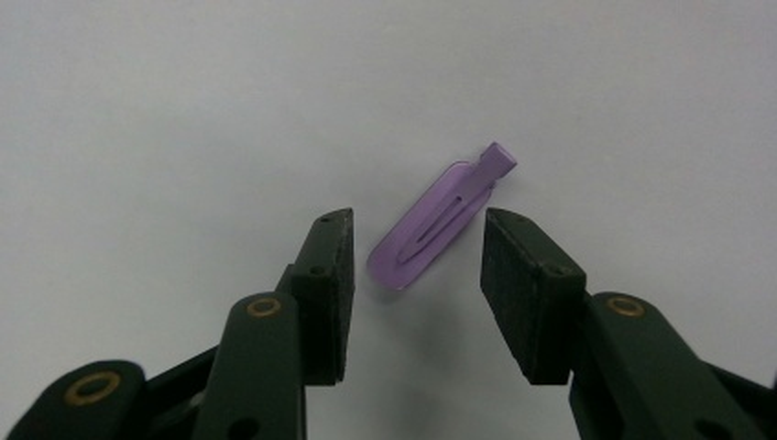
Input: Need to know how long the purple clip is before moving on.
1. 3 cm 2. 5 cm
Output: 2
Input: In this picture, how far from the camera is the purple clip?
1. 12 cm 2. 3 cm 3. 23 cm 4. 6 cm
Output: 1
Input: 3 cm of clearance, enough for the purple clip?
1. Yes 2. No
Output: 1
